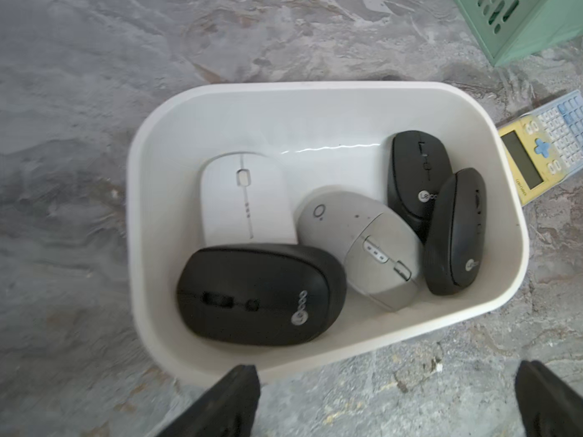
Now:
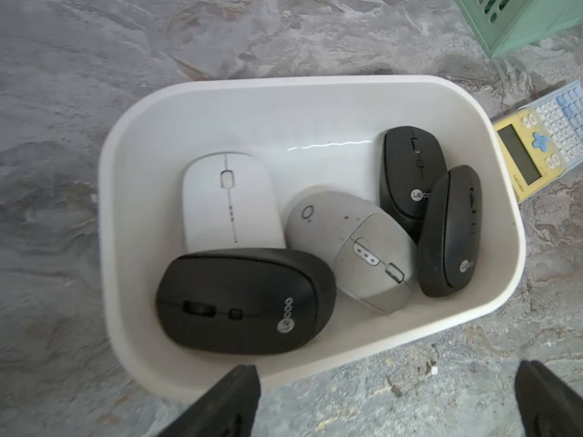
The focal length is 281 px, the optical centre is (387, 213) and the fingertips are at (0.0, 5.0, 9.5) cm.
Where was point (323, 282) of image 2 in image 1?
[335, 276]
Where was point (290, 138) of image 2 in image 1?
[303, 140]
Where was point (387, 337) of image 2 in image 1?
[394, 331]
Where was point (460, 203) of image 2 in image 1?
[467, 204]
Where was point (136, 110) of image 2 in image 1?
[163, 110]
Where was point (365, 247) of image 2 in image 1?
[375, 245]
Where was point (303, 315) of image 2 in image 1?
[316, 308]
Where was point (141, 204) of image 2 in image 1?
[163, 199]
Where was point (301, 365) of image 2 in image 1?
[312, 356]
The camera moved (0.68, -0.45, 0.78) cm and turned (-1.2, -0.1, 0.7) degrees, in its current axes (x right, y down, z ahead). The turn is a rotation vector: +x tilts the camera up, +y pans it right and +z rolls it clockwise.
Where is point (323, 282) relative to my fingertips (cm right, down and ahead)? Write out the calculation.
Match in image 1: (335, 276)
Lens distortion: small
Without the rotation = (335, 276) rotated by (1.2, 0.1, -0.7) degrees = (336, 270)
Disparity in x = 336 - 323 = 13 px
Pixels from centre = 336 - 387 = -51 px
Depth = (focal length * move right - pixels from centre * move ahead) / disparity = (281 * 0.68 - (-51) * 0.78) / 13 = (191.08 - (-39.78)) / 13 = 230.86 / 13 = 17.8 cm
Right of the camera ≈ -4.0 cm
Down from the camera ≈ 4.1 cm
From the fingertips = (right, down, depth) - fingertips = (-4.0, 4.1, 17.8) - (0.0, 5.0, 9.5) = (-4.0, -0.9, 8.3) cm
Between the fingers? no
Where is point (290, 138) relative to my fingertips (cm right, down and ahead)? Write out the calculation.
Match in image 1: (303, 140)
Lens distortion: small
Without the rotation = (303, 140) rotated by (1.2, 0.1, -0.7) degrees = (302, 135)
Disparity in x = 302 - 290 = 12 px
Pixels from centre = 302 - 387 = -85 px
Depth = (focal length * move right - pixels from centre * move ahead) / disparity = (281 * 0.68 - (-85) * 0.78) / 12 = (191.08 - (-66.3)) / 12 = 257.38 / 12 = 21.4 cm
Right of the camera ≈ -7.3 cm
Down from the camera ≈ -5.3 cm
From the fingertips = (right, down, depth) - fingertips = (-7.3, -5.3, 21.4) - (0.0, 5.0, 9.5) = (-7.3, -10.3, 11.9) cm
Between the fingers? no
